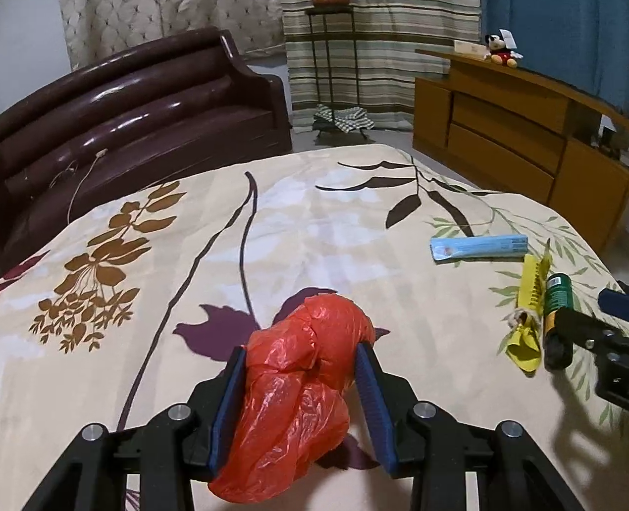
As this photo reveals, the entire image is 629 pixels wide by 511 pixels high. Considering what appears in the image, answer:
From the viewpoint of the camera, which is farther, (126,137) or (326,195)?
(126,137)

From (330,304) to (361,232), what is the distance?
0.14 metres

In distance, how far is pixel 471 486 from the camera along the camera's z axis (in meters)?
0.10

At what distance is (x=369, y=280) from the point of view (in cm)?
20.9

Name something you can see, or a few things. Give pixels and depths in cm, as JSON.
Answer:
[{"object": "yellow wrapper", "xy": [527, 337], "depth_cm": 14.7}, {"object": "floral bedcover", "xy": [123, 342], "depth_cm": 17.9}, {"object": "green can", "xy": [558, 293], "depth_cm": 16.1}, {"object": "crumpled red plastic bag", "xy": [296, 401], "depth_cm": 9.5}, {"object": "blue wrapper", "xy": [478, 246], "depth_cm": 21.4}]

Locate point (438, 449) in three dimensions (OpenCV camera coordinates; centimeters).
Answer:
(3.1, 4.6, 5.9)

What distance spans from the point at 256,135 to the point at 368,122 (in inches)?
28.95

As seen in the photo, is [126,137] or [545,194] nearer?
[545,194]

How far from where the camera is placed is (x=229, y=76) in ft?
5.92

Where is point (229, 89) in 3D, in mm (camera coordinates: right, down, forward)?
(-563, -1140, 1795)

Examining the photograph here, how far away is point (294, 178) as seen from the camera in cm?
36.5

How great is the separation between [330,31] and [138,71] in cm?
127.6

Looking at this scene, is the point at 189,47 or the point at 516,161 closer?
the point at 516,161

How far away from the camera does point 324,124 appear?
1879 millimetres

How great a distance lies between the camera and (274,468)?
80 millimetres

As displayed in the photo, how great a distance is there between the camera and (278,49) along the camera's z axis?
1906mm

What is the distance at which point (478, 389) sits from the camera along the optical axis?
0.463ft

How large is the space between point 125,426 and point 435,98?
1857mm
